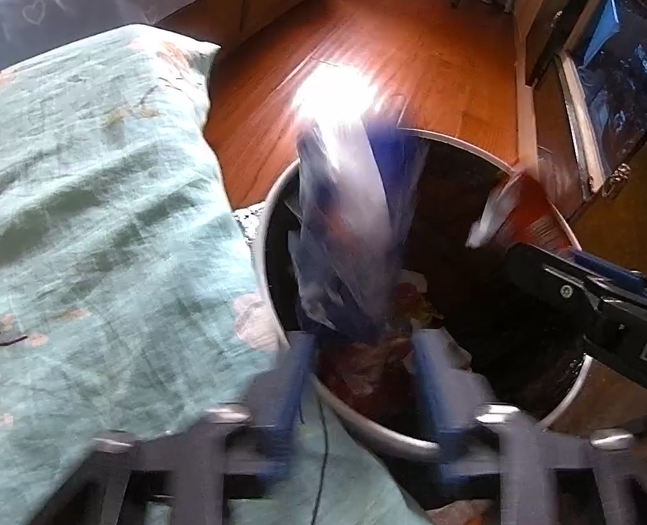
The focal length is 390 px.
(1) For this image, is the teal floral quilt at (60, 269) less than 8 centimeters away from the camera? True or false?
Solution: False
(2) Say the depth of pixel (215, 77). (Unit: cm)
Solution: 97.5 centimeters
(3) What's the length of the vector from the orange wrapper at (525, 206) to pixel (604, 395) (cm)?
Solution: 37.1 centimeters
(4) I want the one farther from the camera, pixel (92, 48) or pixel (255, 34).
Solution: Pixel (255, 34)
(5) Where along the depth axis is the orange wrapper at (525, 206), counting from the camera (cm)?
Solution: 16.2 centimeters
